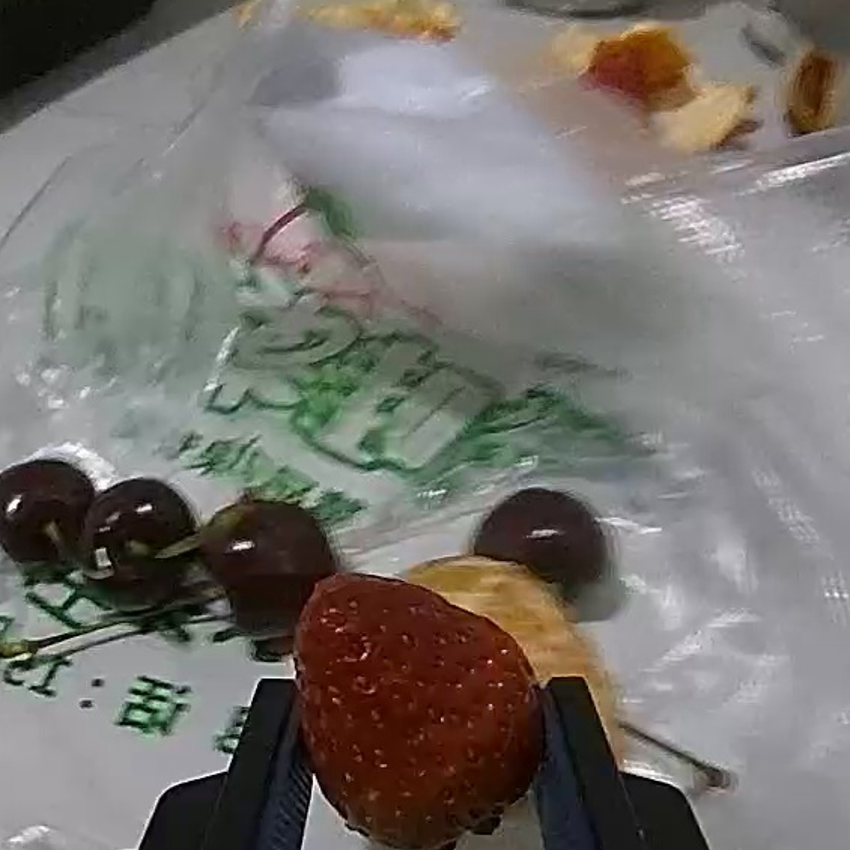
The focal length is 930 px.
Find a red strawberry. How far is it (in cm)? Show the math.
Pixel: (418, 701)
Endpoints: (418, 587), (418, 849)
Size in the image = 849 - 587 = 262 px
Actual size: about 3.2 cm
Distance from the camera = focal length * actual size / size in the image = 930 * 3.2 / 262 = 11.4 cm
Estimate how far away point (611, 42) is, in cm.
31.3
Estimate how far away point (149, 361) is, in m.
0.24
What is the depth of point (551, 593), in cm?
17.1
